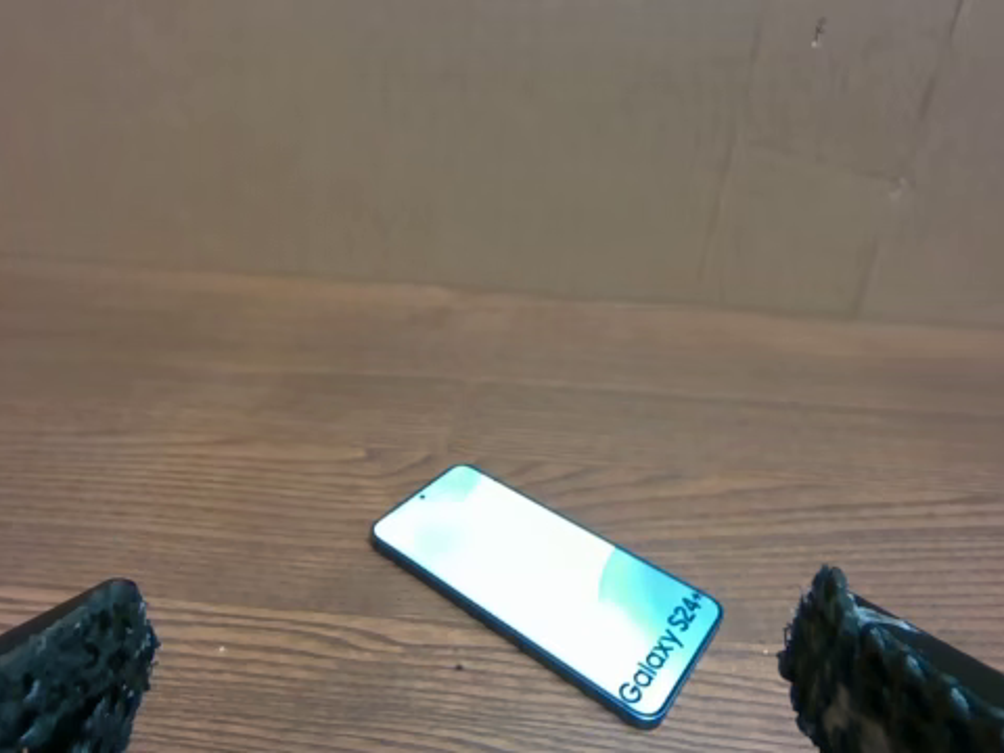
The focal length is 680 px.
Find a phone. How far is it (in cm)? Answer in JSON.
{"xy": [595, 609], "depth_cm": 29.4}
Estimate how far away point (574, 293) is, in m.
0.618
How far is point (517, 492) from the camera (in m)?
0.349
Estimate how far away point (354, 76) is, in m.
0.544
